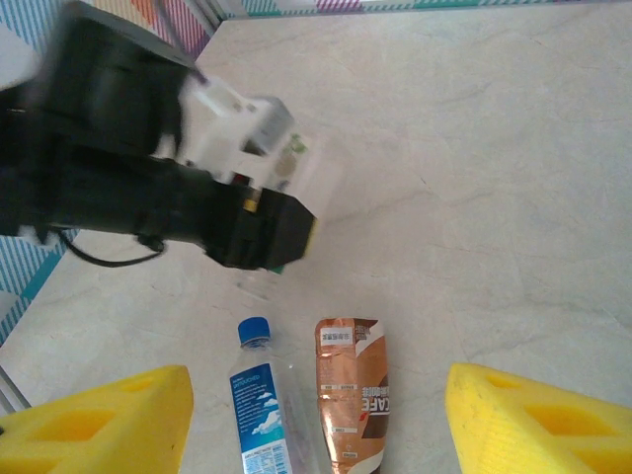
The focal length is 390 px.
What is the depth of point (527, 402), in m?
0.070
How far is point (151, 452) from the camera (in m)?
0.073
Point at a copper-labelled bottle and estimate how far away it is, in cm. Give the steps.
Position in the image: (354, 395)
Edge pixels: (318, 396), (389, 395)
Size in the image = √((389 − 318)² + (396 − 395)²) = 71 px
Actual size ≈ 5.6 cm
Depth = focal length × actual size / size in the image = 390 × 5.6 / 71 = 30.8 cm
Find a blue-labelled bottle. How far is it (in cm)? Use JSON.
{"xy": [261, 400], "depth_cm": 32.2}
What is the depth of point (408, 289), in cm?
36.8
